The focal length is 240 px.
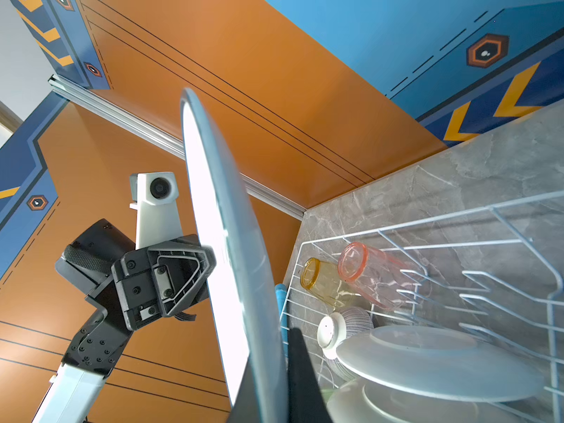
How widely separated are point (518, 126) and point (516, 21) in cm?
13.4

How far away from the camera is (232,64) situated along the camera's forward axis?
19.04 inches

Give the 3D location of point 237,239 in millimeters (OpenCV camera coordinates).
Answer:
(-13, 7, 70)

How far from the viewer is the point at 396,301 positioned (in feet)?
1.242

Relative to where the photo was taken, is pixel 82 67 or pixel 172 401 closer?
pixel 82 67

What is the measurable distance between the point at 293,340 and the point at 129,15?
63.8 centimetres

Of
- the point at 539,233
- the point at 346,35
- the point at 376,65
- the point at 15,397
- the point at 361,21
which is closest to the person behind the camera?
the point at 539,233

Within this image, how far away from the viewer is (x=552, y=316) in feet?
0.782

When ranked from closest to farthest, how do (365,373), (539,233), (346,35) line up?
(365,373) < (539,233) < (346,35)

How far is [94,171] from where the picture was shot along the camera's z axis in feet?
2.512

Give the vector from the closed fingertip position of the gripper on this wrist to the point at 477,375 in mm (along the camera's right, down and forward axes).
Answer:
(149, 69, 86)

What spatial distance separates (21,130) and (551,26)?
1.181 m

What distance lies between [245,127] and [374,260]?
0.475 meters

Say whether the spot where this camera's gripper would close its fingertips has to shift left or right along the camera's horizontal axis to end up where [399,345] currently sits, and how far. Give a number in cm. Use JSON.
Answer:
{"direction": "right", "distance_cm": 11.3}

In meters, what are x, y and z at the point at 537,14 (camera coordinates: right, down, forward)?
(0.293, -0.212, 0.262)

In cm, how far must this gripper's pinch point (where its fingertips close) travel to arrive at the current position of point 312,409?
3.6

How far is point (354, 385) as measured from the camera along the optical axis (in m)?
0.275

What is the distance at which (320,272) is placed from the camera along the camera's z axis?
1.526 ft

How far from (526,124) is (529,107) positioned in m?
0.043

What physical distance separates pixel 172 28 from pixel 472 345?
2.111 ft

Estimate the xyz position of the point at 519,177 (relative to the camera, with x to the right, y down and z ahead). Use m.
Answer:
(0.321, -0.043, 0.315)

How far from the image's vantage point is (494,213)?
1.036 feet

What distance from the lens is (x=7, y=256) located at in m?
0.658

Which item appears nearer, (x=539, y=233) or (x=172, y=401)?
(x=539, y=233)

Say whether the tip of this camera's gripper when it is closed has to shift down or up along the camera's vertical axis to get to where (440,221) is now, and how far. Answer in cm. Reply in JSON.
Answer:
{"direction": "up", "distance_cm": 3.3}

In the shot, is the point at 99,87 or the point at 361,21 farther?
the point at 99,87

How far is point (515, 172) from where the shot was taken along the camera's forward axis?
32.0 cm
